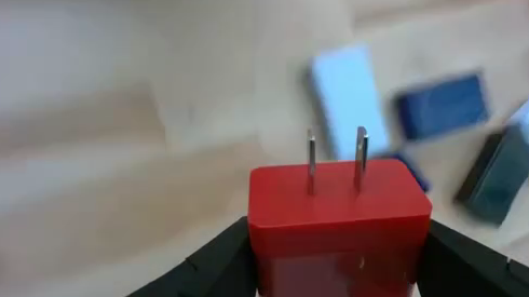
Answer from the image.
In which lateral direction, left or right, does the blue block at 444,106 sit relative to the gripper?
Right
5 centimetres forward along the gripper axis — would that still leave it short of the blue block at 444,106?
Yes
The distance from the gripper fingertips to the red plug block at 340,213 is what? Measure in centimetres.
2.9 centimetres
